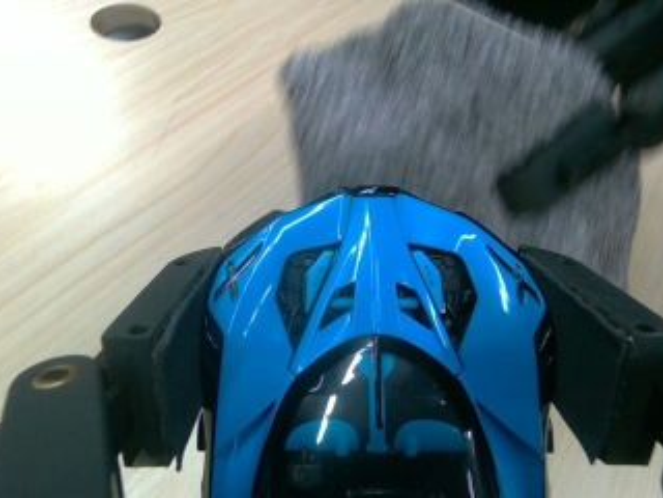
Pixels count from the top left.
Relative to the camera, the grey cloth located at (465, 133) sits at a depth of 138 mm.
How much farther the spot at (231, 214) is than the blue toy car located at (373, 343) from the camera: 180 mm.
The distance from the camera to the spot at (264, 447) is 69 mm.
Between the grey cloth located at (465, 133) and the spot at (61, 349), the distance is 189 mm.
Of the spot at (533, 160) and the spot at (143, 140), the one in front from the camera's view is the spot at (533, 160).
